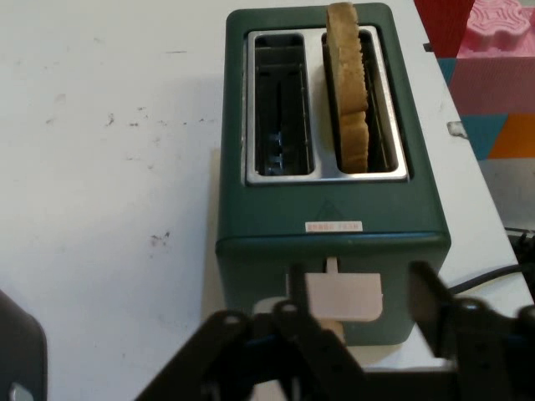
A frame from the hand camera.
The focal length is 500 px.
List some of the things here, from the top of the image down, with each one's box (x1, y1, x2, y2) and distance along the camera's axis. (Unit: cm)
pink block: [457, 0, 535, 58]; 95.2 cm
bread slice: [327, 3, 369, 174]; 28.6 cm
green toaster: [216, 3, 451, 345]; 28.7 cm
pink block: [449, 56, 535, 114]; 102.0 cm

